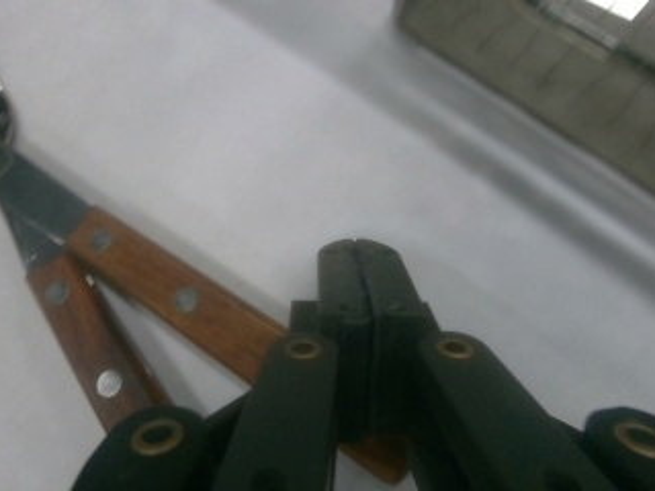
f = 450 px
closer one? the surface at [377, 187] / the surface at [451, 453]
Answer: the surface at [451, 453]
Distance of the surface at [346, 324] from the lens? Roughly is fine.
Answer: 74 mm
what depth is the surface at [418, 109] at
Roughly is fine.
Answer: 129 mm
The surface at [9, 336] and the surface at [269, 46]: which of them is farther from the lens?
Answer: the surface at [269, 46]
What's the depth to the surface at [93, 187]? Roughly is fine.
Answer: 126 mm
